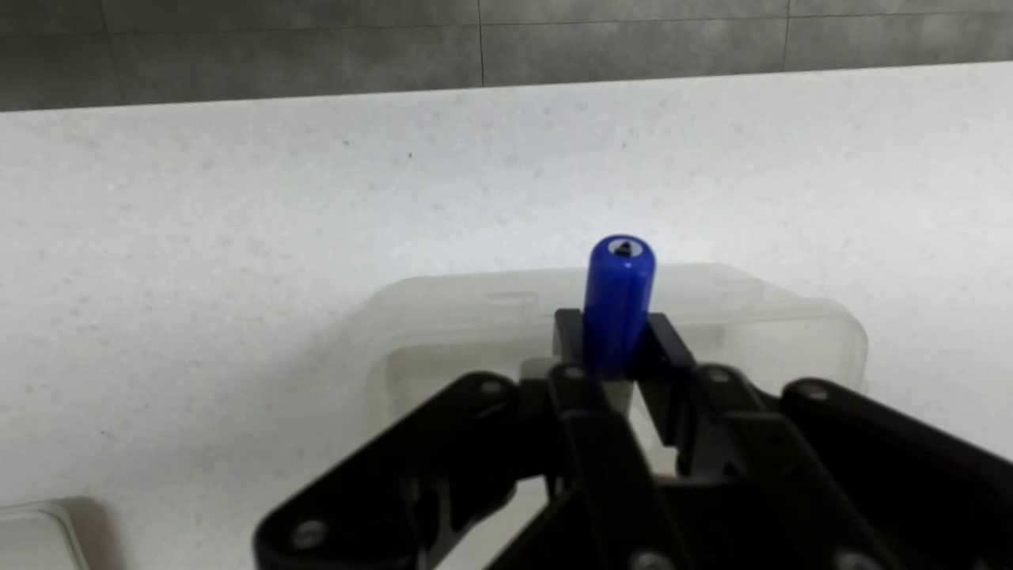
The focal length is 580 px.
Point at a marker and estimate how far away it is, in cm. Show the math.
Position in the image: (620, 267)
Endpoints: (585, 302), (647, 312)
Apparent size = √((647 - 585)² + (312 - 302)²) = 63 px
Real size ≈ 1.7 cm
Depth = focal length · real size / apparent size = 580 · 1.7 / 63 = 15.7 cm
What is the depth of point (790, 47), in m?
1.15
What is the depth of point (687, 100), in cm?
23.8
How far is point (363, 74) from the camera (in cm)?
102.5
